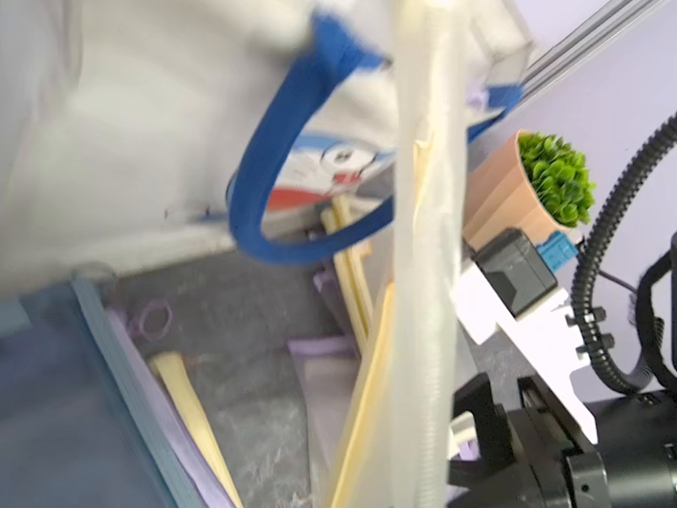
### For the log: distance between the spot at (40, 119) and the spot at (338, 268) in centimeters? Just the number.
25.3

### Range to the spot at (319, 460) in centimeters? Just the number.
35.0

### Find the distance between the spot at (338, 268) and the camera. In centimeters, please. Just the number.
39.9

